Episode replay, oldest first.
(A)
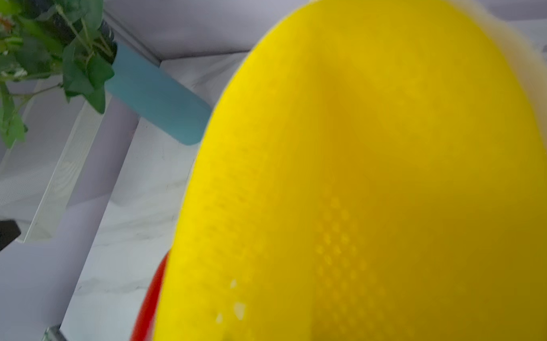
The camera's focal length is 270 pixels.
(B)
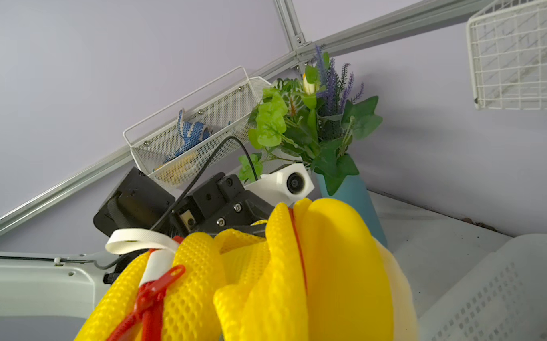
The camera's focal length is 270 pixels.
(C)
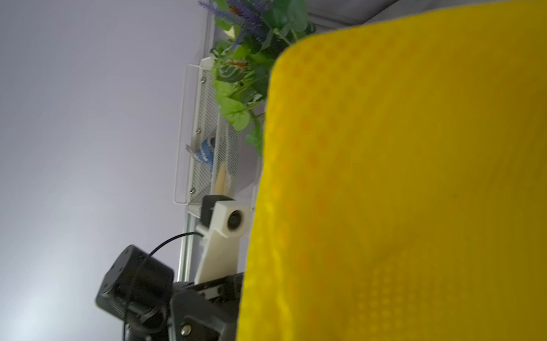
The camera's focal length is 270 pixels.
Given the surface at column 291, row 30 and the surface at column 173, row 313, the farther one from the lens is the surface at column 291, row 30.
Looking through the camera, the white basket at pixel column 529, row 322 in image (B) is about 38.5 cm away.
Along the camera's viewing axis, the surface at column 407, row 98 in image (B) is 55.0 cm out.
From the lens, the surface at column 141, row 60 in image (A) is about 43.2 cm away.
